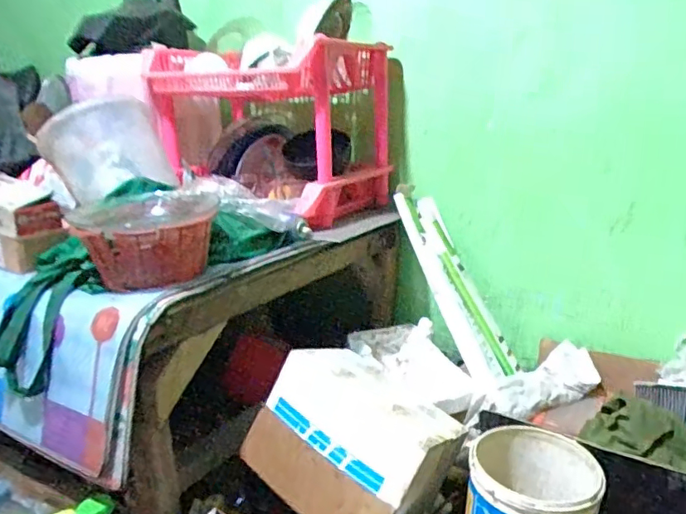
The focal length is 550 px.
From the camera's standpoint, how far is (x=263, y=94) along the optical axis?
1.022 m

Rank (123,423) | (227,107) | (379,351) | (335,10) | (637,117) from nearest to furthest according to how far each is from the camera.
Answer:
(123,423) → (637,117) → (335,10) → (379,351) → (227,107)

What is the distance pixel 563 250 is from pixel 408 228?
329mm

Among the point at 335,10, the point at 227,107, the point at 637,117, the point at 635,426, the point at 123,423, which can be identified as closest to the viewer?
the point at 123,423

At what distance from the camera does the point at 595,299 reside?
1.126 m

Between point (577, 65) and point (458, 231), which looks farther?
point (458, 231)

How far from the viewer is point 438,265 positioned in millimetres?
1149

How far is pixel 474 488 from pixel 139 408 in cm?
46.9

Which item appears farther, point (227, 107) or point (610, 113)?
point (227, 107)

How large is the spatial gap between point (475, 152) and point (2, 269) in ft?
2.971

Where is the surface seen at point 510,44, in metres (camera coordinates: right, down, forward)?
(0.337, -0.428, 1.093)

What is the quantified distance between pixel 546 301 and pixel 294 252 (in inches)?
22.34

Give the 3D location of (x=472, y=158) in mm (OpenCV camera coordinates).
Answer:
(285, -216, 1198)

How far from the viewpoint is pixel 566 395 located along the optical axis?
1058 mm

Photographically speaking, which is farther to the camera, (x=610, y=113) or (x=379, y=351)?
(x=379, y=351)

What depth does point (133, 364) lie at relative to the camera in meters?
0.735

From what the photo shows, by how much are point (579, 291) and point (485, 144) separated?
37.0 cm

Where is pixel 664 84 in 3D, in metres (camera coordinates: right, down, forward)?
(0.555, -0.297, 0.922)

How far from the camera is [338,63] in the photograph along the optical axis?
1.146 meters

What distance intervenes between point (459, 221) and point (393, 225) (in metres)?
0.150

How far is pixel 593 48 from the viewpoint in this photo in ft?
3.248

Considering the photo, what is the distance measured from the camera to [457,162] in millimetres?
1216

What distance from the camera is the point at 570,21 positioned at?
1005 mm
